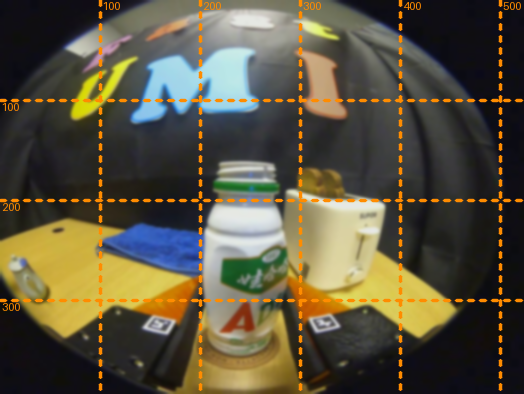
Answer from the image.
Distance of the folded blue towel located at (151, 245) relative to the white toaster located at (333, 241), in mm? 355 mm.
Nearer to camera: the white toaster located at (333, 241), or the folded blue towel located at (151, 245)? The white toaster.
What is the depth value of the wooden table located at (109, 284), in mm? 174 mm.
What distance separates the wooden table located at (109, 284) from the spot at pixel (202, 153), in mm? 378 mm.
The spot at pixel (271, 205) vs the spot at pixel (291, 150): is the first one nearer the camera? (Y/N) Y.
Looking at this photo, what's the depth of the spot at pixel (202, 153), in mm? 384 mm.
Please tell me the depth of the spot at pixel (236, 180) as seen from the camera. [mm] 89 mm.
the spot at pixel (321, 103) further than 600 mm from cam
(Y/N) N.
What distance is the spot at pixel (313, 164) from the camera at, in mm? 422 mm.
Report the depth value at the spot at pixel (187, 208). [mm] 413 mm.
